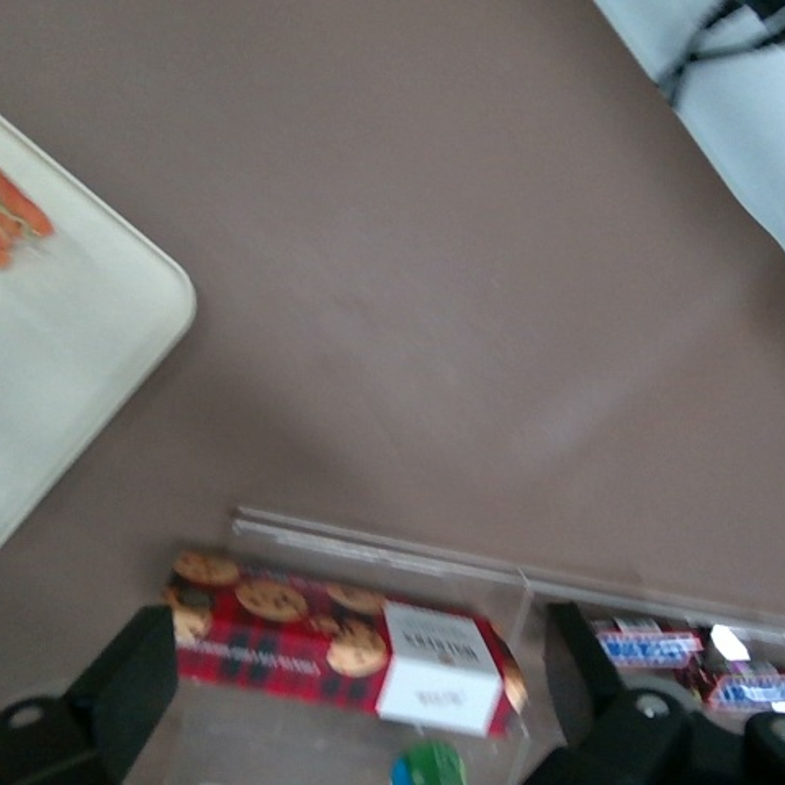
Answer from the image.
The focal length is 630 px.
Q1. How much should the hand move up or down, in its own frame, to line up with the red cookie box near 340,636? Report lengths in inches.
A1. 5.1 in down

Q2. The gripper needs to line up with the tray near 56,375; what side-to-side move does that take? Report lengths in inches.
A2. 9.4 in left

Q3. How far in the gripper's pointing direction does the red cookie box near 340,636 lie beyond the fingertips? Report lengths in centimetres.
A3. 22.7 cm

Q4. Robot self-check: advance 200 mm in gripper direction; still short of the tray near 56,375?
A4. yes

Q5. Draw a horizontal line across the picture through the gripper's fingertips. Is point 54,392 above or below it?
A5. above

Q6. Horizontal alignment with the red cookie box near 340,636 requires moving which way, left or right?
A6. left

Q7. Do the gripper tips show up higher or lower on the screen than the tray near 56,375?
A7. lower

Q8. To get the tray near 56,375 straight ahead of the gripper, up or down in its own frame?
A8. up

